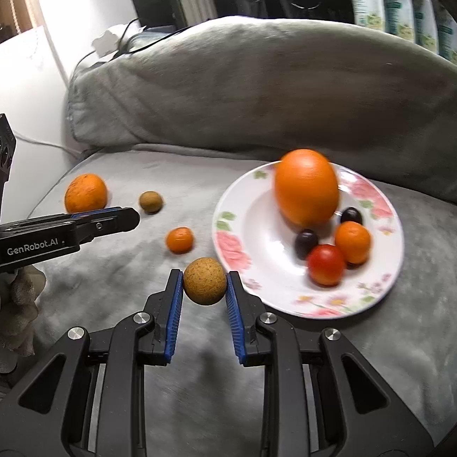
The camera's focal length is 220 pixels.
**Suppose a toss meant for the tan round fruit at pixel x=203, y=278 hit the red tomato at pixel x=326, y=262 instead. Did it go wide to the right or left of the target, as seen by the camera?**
Right

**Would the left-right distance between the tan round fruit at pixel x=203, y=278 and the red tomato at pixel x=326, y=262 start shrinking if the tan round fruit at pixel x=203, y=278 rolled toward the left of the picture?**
No

